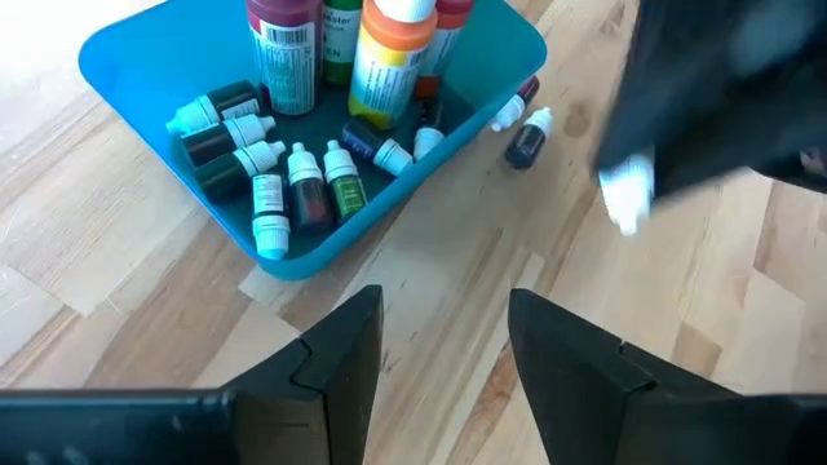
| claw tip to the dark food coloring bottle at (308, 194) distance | 0.128 m |
